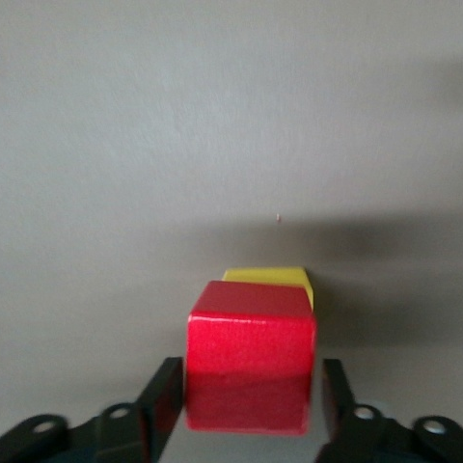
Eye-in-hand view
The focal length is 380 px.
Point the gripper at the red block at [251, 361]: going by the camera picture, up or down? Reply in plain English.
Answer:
In the wrist camera frame, the gripper points at the red block at [251, 361] by going up.
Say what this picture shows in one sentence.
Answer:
It shows a close view of a red block between two black gripper fingers, with a yellow block mostly hidden behind it on a plain grey surface.
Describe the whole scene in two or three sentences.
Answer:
A shiny red block sits between two black gripper jaws at the bottom of the view, with a yellow block partly visible behind it. The surface around them is plain and grey, with a soft shadow falling to the right. A tiny reddish speck lies on the surface beyond the blocks.
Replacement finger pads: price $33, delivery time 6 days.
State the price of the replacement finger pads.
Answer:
$33
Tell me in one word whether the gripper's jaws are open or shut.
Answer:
Open
